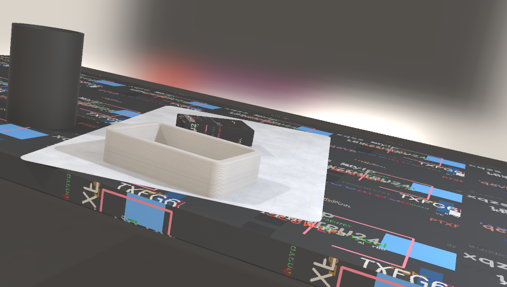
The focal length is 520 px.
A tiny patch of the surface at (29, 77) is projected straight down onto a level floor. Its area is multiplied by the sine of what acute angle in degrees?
0 deg
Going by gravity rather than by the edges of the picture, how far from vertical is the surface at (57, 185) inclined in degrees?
0 deg
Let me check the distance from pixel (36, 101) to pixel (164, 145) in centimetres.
20.8 cm
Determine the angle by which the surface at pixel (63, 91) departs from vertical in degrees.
0 deg
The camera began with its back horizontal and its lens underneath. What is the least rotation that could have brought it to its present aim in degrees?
78 deg
